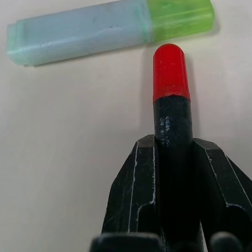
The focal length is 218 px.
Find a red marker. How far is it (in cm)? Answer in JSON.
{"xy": [170, 76], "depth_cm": 10.2}
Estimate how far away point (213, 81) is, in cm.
12.4
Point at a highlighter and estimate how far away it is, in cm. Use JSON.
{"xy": [104, 26], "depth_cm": 11.8}
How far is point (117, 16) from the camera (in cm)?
11.9
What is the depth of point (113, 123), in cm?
11.5
